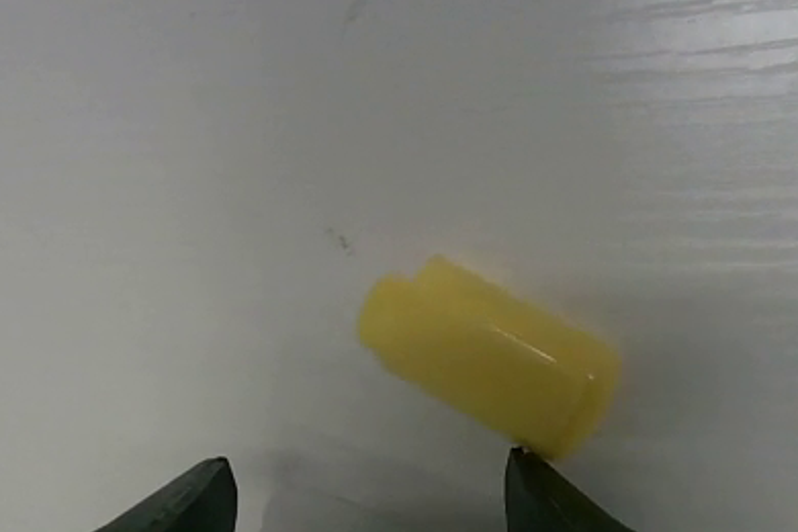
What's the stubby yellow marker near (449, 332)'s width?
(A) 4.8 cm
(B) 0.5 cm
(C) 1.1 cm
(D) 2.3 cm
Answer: D
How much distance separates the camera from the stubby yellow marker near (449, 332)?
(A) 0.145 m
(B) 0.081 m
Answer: A
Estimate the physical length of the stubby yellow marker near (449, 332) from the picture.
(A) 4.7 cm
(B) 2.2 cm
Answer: A
